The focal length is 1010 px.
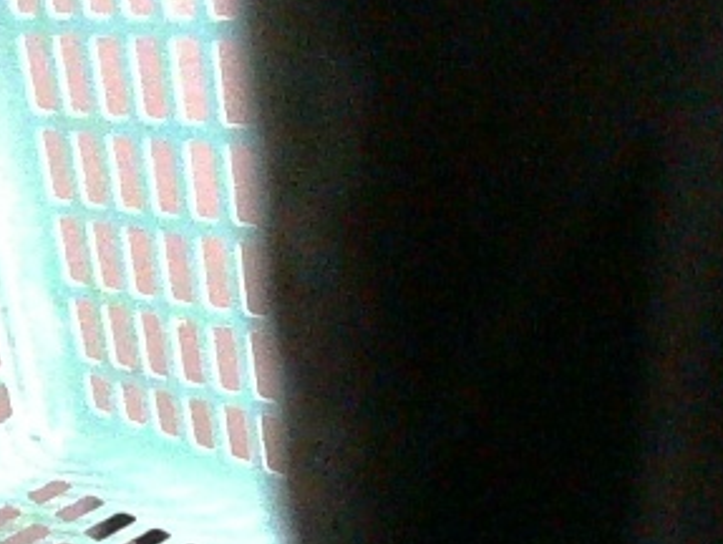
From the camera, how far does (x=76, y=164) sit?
0.318m

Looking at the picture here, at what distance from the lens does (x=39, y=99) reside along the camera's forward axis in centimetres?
31.9

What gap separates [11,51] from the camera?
0.320m

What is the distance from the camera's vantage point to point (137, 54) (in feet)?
0.999

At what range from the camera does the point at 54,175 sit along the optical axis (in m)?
0.320

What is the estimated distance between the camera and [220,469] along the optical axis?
12.97 inches

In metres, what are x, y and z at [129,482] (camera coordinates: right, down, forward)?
(-0.078, 0.072, 0.343)

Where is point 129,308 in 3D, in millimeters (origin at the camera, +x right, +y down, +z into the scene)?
(-73, 12, 328)

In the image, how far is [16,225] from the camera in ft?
1.069

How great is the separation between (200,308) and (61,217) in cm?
5.1

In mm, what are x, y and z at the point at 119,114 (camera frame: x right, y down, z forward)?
(-70, -45, 309)

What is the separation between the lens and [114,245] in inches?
12.71

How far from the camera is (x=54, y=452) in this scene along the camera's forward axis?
1.144 feet
